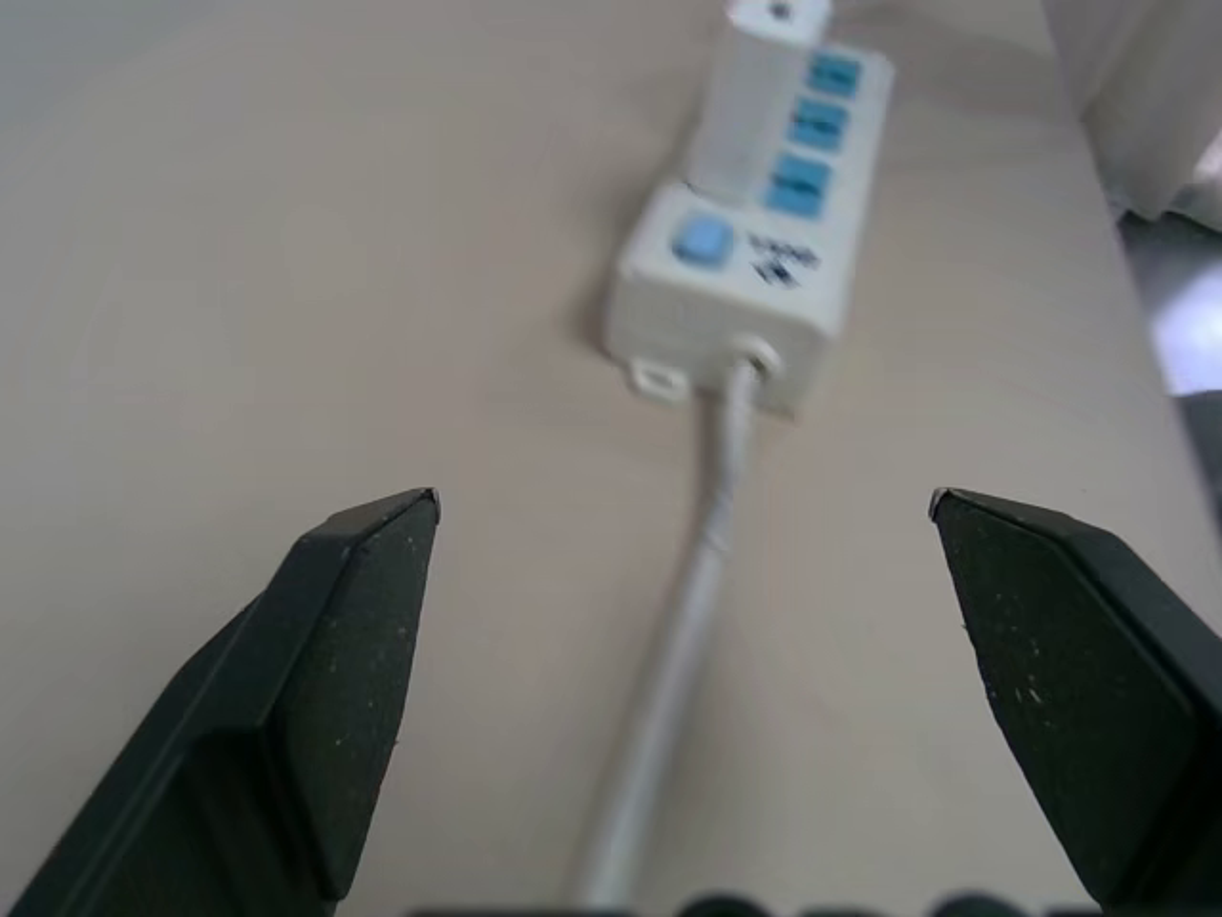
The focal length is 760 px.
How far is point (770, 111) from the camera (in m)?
0.185
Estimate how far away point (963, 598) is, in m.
0.096
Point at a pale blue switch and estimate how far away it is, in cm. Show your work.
Pixel: (701, 243)
Endpoints: (673, 240), (732, 240)
Apparent size = 732 - 673 = 59 px
True size ≈ 1.5 cm
Distance = focal length · true size / apparent size = 760 · 1.5 / 59 = 19.3 cm
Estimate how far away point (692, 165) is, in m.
0.200
